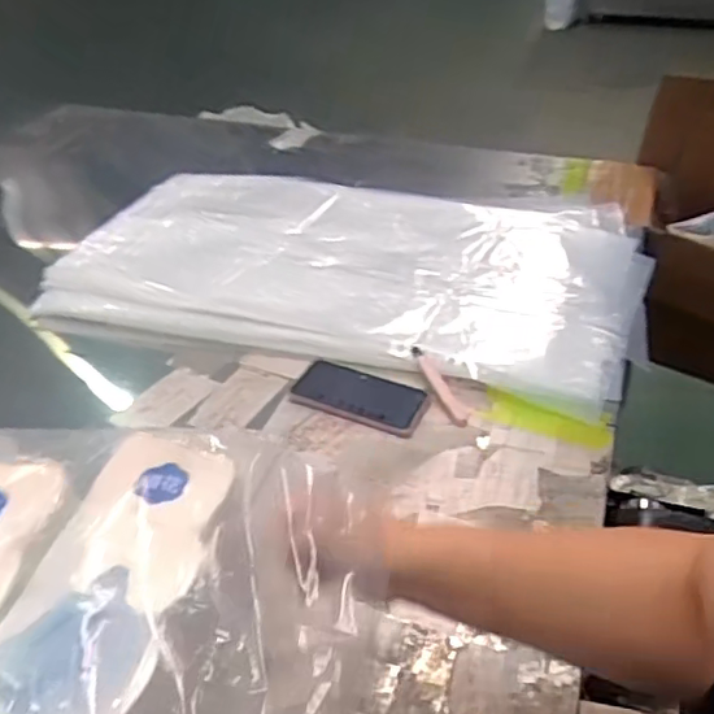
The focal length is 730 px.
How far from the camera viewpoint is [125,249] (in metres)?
1.136

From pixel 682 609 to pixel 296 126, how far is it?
1.419 metres

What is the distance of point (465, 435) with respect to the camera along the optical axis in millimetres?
837

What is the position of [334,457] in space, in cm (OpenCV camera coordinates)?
(-2.5, 11.3, 81.4)

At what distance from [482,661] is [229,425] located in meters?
0.396

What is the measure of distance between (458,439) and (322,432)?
15.8 centimetres

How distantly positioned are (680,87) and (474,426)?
2.580 feet

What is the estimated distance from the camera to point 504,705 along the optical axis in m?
0.600

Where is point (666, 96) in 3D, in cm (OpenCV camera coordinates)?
(53.2, -44.7, 124.6)

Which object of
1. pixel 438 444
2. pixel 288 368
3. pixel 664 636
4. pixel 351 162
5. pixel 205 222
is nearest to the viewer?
pixel 664 636

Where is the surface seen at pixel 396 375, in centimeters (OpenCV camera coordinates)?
(5.0, 2.4, 92.3)

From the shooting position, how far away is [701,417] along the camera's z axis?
1773 mm

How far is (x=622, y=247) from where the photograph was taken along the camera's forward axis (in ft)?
3.771

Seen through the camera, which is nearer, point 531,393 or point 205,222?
point 531,393

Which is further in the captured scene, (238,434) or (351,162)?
(351,162)

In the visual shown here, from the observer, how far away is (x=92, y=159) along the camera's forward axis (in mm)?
1631

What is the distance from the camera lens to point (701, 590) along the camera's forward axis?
41.5cm

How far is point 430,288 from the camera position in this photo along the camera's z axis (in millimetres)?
1034

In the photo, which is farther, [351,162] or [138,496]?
[351,162]

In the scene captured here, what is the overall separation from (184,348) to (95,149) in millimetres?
855

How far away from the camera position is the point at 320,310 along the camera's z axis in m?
0.993

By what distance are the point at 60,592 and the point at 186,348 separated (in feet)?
1.997

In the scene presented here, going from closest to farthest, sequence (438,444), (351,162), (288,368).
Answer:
(438,444), (288,368), (351,162)
